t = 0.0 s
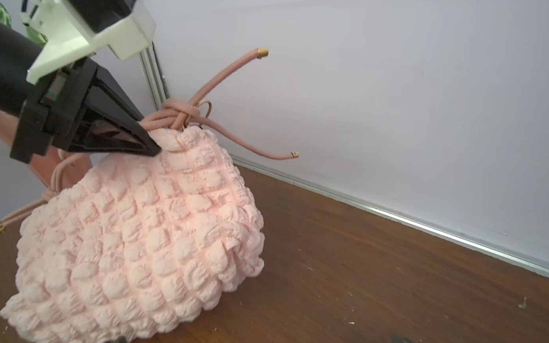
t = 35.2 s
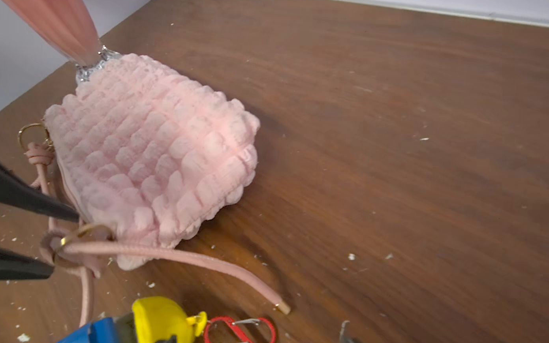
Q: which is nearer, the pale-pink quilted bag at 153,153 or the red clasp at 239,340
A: red clasp
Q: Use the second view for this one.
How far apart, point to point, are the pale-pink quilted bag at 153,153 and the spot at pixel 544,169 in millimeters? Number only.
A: 337
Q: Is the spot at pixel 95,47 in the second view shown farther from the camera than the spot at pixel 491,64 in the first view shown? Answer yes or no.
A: yes
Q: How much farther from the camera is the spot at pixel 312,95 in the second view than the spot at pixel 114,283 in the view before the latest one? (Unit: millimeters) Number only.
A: 148
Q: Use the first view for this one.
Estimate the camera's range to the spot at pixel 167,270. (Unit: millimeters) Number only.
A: 225
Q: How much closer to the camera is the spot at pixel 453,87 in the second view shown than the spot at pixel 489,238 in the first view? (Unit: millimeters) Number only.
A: 72
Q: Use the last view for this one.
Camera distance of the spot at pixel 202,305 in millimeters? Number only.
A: 213
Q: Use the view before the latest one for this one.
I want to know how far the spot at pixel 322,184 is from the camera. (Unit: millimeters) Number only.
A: 544
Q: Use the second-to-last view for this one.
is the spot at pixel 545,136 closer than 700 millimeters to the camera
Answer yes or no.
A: yes
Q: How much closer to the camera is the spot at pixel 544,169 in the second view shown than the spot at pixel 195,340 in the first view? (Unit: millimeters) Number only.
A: 68
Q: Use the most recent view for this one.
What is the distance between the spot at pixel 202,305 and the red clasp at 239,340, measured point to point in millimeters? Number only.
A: 44
